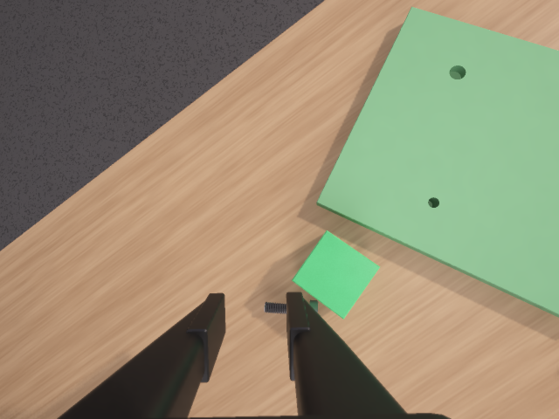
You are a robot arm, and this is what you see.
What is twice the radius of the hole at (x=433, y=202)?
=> about 7 mm
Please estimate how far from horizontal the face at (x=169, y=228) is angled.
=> about 0 deg
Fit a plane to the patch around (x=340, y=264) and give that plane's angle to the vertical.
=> about 90 deg
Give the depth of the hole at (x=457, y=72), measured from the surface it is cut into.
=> about 7 mm
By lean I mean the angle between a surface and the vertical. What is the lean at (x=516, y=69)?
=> about 90 deg
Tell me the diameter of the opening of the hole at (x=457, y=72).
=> about 11 mm
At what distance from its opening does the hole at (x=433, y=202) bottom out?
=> about 13 mm
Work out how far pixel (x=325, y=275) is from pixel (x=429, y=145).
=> about 117 mm
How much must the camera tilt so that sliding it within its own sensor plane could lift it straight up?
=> about 79 deg
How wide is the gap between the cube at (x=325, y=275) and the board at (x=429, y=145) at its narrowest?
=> about 16 mm
